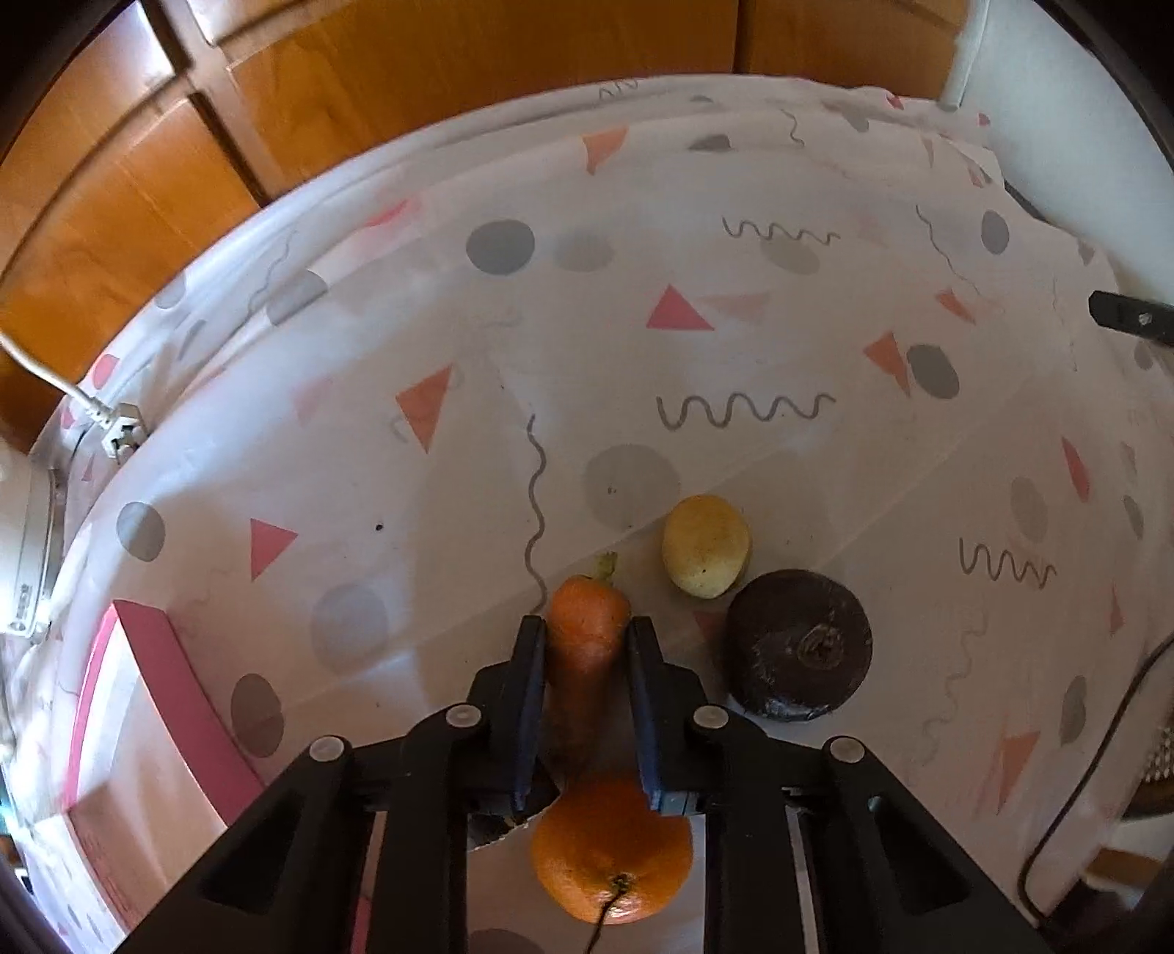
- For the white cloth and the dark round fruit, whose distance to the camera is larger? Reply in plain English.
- The farther one is the white cloth.
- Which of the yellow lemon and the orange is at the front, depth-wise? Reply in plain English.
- It's the orange.
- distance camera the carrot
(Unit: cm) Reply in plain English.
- Around 10.9 cm.
